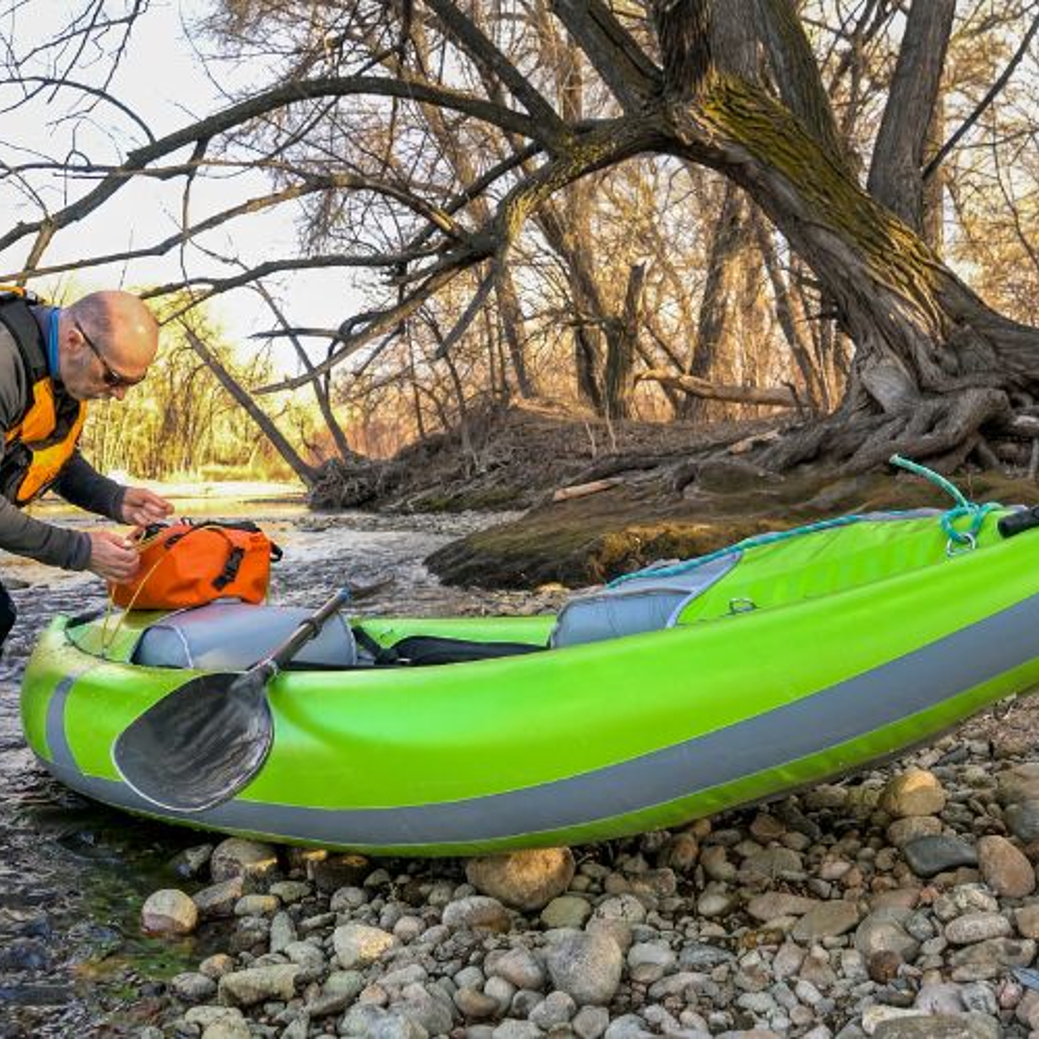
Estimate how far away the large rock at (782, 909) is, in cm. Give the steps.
Opposite edges: (748, 914), (816, 900)
True span ≈ 14.4 cm
Span in the image = √((816 − 748)² + (914 − 900)²) = 69 px
Focal length ≈ 1060 px
Distance from the camera = focal length × true span / span in the image = 1060 × 14.4 / 69 = 221.2 cm
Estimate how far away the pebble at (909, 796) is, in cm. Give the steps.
Opposite edges: (881, 795), (945, 795)
True span ≈ 15.2 cm
Span in the image = 945 − 881 = 64 px
Distance from the camera = focal length × true span / span in the image = 1060 × 15.2 / 64 = 251.8 cm
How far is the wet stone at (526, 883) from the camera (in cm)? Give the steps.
Opposite edges: (468, 881), (574, 867)
True span ≈ 24.7 cm
Span in the image = √((574 − 468)² + (881 − 867)²) = 107 px
Distance from the camera = focal length × true span / span in the image = 1060 × 24.7 / 107 = 244.7 cm
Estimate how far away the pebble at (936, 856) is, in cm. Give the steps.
Opposite edges: (906, 862), (973, 846)
True span ≈ 14.7 cm
Span in the image = √((973 − 906)² + (862 − 846)²) = 69 px
Distance from the camera = focal length × true span / span in the image = 1060 × 14.7 / 69 = 225.8 cm
